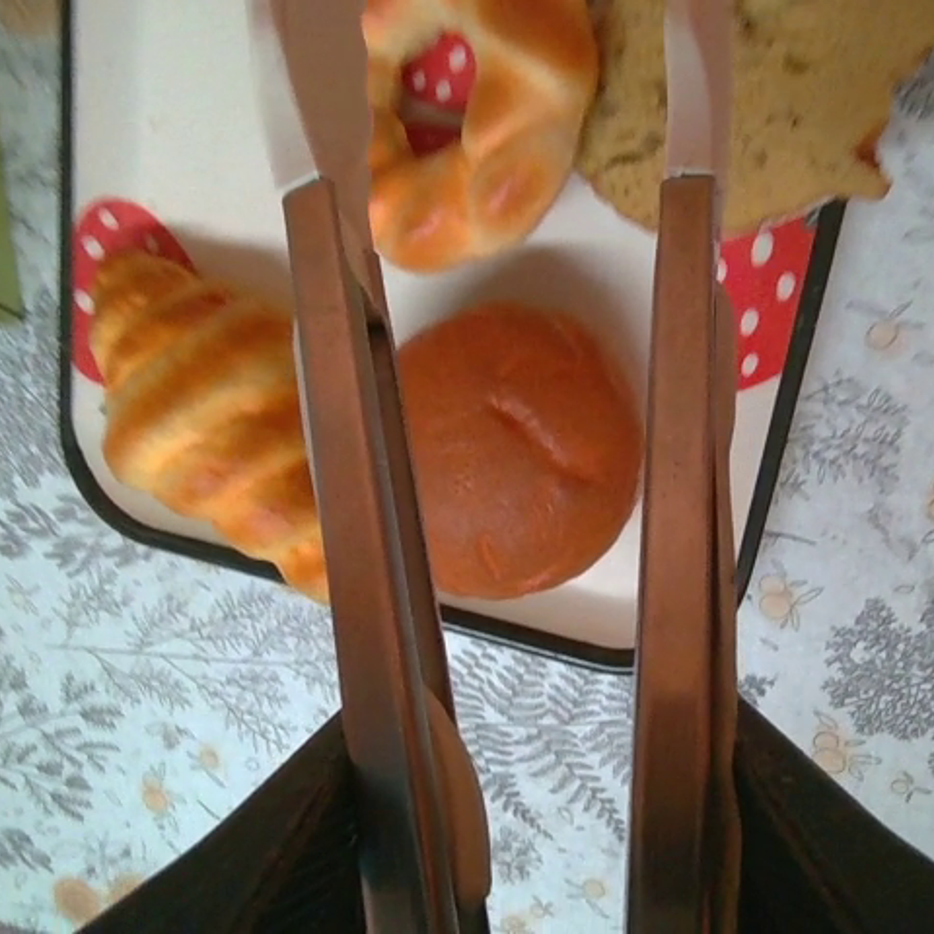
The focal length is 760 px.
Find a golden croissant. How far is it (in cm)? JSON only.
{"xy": [193, 351], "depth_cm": 23.9}
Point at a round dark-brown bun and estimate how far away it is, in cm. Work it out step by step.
Pixel: (520, 409)
Edge pixels: (502, 301), (552, 587)
Size in the image = √((552 - 502)² + (587 - 301)²) = 290 px
Actual size ≈ 8.7 cm
Depth = focal length × actual size / size in the image = 760 × 8.7 / 290 = 22.8 cm
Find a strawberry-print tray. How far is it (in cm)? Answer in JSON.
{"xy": [166, 174], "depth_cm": 27.5}
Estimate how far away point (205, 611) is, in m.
0.32
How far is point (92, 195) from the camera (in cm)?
27.8
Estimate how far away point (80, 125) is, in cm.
27.4
